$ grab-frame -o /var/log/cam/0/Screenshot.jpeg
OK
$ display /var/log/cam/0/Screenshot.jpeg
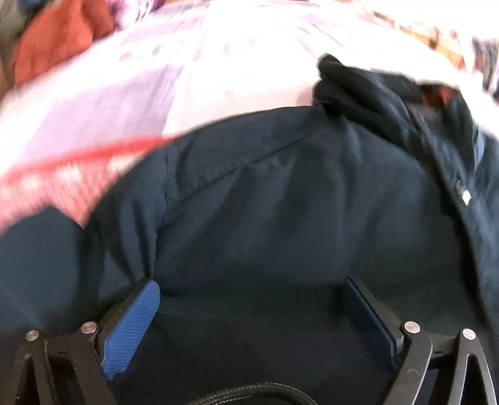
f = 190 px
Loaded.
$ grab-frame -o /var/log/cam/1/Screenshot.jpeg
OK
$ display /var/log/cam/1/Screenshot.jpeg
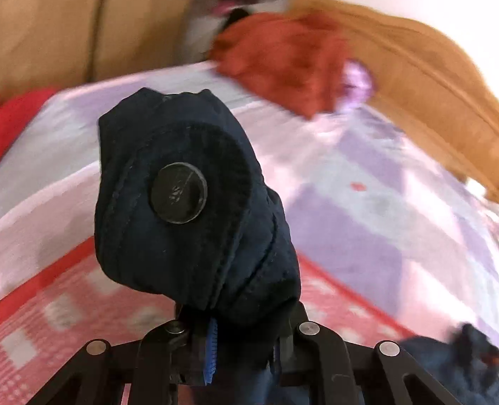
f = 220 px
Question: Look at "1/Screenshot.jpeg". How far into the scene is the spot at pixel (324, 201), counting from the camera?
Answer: 42.3 centimetres

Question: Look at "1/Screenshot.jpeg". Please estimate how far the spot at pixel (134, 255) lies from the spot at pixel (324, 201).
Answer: 40.1 centimetres

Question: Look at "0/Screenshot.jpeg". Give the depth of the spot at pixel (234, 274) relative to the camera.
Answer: 10.4 centimetres

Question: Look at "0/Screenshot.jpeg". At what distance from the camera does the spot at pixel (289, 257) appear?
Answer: 10.5 centimetres

